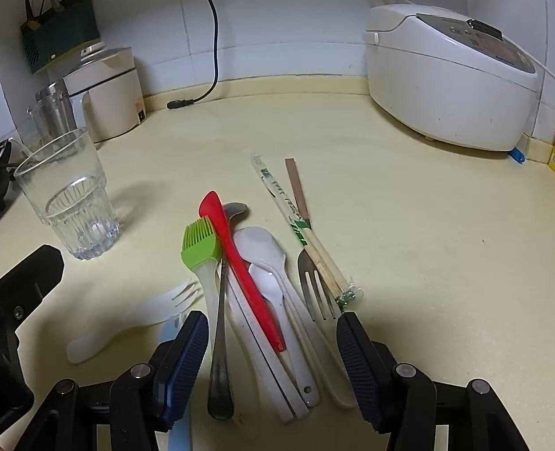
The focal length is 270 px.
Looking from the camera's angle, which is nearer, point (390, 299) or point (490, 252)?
point (390, 299)

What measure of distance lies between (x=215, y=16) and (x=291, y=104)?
0.829 ft

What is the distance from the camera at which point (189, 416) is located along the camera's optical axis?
0.113 metres

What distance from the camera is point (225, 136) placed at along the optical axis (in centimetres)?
40.7

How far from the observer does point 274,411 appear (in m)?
0.115

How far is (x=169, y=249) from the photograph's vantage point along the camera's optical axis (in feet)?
0.712

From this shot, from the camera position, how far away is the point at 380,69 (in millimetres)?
372

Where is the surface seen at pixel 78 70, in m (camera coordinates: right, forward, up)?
(-0.388, 0.374, 0.322)

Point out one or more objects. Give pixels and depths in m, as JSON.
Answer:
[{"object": "red spatula", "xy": [256, 302], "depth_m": 0.160}, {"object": "white plastic fork", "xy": [140, 319], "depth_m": 0.163}, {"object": "metal fork", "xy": [315, 283], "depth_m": 0.176}, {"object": "green silicone brush", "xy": [200, 247], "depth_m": 0.192}, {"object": "metal spoon", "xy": [222, 345], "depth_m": 0.142}, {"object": "pale blue handle", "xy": [180, 448], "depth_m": 0.098}]

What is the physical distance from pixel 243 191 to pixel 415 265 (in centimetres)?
17.7

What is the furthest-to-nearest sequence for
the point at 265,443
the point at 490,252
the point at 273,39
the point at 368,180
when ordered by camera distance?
the point at 273,39 > the point at 368,180 > the point at 490,252 > the point at 265,443

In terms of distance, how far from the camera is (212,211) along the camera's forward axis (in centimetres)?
21.1

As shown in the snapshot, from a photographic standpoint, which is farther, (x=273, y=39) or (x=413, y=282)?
(x=273, y=39)

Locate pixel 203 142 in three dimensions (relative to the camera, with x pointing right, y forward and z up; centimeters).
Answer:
(-11.2, 39.8, 12.9)

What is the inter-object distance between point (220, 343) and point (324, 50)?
611 mm

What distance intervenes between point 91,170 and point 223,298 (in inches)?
6.14

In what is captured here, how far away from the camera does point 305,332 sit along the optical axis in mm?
148

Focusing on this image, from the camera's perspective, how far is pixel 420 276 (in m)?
0.174
